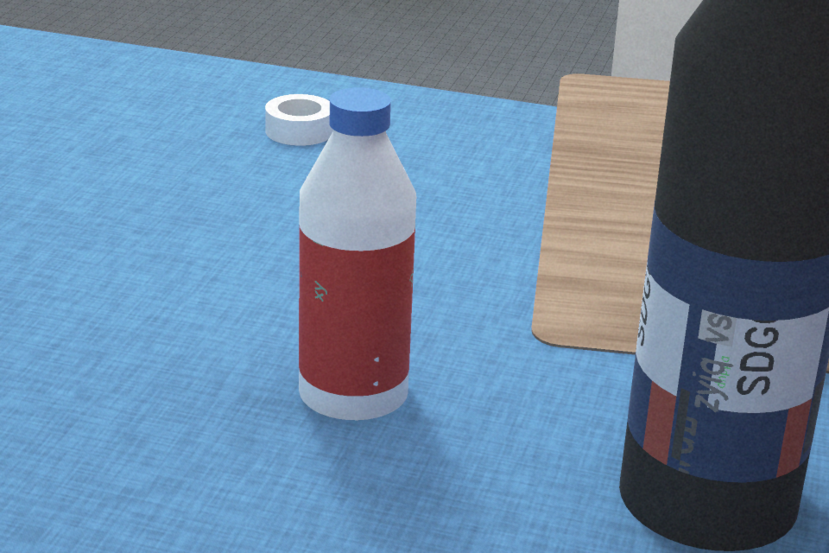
[request] Is the bottle near [356, 265] more distant from the camera than 400 mm? (Y/N)
[reply] Y.
[request] how much farther is point [72, 130] compared to point [301, 320]
Report lengths in mm. Number only.
[reply] 317
[request] depth check: point [29, 135] beyond point [591, 486]? (Y/N)
[reply] Y.
[request] Tell me how far into the scene point [327, 203] sits, measured from the camera. Report lengths in mm. Number only.
[reply] 764
[request] Estimate depth: point [690, 416]. Report lengths in mm. Number only.
[reply] 706
